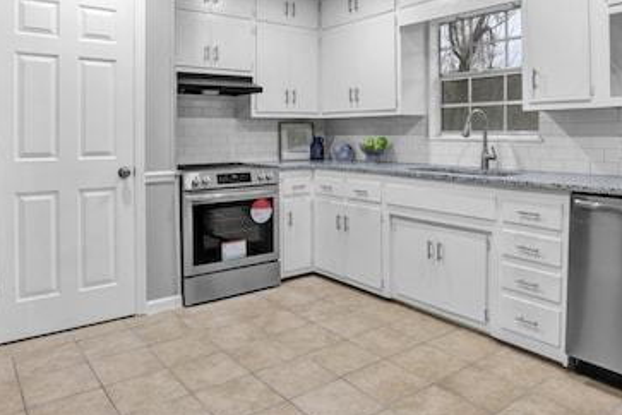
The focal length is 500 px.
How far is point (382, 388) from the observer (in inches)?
97.5

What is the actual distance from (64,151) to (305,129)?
7.52ft

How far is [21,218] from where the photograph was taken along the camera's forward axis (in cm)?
302

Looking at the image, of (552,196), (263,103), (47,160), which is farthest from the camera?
(263,103)

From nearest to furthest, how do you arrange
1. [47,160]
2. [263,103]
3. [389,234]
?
1. [47,160]
2. [389,234]
3. [263,103]

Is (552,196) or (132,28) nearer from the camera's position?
(552,196)

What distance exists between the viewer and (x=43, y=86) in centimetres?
296

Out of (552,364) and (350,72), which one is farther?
(350,72)

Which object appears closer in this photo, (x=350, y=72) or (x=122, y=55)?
(x=122, y=55)

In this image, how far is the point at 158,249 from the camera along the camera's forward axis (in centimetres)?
352

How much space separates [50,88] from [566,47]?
308cm

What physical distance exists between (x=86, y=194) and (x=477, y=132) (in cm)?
277

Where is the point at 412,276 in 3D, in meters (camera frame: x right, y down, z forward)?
(0.69, 0.46, 3.45)

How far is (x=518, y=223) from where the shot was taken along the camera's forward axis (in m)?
2.74

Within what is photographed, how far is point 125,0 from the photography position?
3.15 metres

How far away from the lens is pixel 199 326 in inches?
129

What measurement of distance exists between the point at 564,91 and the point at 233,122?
8.73 feet

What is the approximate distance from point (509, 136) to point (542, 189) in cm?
101

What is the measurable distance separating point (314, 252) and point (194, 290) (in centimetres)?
109

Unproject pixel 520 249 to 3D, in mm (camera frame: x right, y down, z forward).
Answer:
(1151, 220, 2756)

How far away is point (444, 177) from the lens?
10.1ft

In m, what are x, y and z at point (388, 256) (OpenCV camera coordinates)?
(0.55, 0.33, 3.61)

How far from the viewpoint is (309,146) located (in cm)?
483
